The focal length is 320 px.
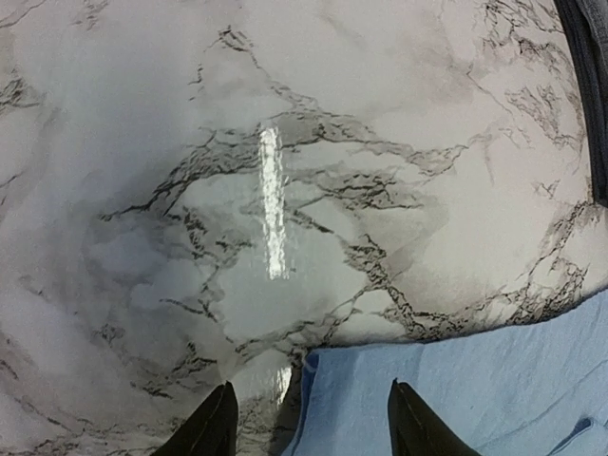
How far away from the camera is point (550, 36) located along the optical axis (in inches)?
6.49

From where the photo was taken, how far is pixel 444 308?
0.143 metres

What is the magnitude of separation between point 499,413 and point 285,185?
8.12 inches

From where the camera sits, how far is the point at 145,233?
0.101m

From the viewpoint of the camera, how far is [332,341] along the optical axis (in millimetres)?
126

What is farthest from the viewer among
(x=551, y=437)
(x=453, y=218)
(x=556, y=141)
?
(x=551, y=437)

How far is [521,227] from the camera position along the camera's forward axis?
0.517 feet

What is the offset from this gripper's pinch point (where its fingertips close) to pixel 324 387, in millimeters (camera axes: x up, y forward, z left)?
(-8, 26, -5)

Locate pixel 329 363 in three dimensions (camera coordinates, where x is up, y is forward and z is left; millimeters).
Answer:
(-50, 118, -7)

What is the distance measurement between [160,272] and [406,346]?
10.9cm

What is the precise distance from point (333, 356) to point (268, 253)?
4.8 centimetres

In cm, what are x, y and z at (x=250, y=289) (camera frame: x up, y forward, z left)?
(-2.0, 11.4, 2.2)

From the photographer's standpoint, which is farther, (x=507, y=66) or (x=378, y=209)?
(x=507, y=66)

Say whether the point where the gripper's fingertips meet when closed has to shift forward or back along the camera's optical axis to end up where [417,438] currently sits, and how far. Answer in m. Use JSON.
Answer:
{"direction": "back", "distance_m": 0.028}

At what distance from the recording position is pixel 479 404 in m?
0.161

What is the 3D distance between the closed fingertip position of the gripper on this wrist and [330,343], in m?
0.035

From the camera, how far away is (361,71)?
12.0 centimetres

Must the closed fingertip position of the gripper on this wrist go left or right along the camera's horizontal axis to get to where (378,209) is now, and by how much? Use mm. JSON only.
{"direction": "right", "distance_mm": 27}

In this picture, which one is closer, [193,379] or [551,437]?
[193,379]

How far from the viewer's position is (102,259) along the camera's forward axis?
0.097 m

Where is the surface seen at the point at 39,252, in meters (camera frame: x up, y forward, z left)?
(-0.007, 0.088, 0.099)

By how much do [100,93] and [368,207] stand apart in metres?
0.112

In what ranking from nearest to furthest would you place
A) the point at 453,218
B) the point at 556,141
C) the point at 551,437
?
the point at 453,218 < the point at 556,141 < the point at 551,437

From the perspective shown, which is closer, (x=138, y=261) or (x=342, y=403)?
(x=138, y=261)

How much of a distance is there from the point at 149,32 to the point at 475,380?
233 mm

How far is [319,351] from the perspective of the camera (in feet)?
0.391

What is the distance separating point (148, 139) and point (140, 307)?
0.060 metres
